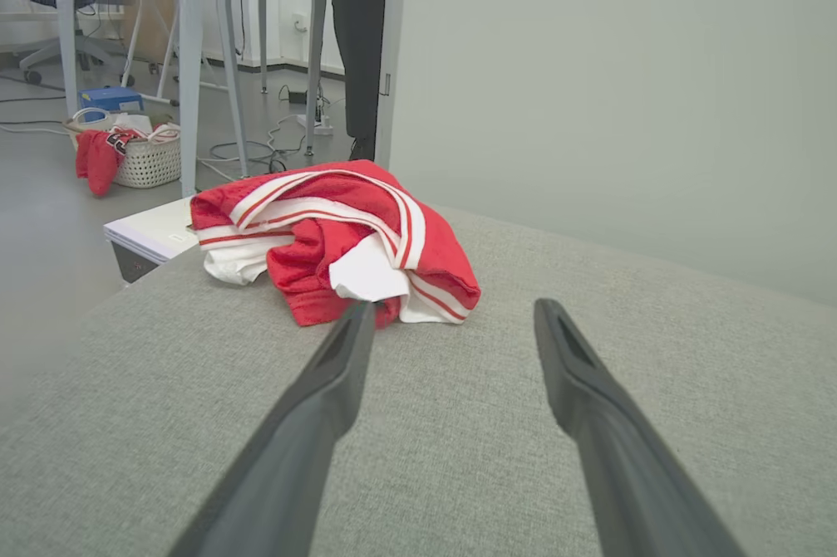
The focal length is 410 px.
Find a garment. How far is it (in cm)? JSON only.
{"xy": [337, 241], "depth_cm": 27.6}
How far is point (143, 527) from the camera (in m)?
0.176
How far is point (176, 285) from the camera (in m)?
0.315
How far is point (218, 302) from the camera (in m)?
0.296
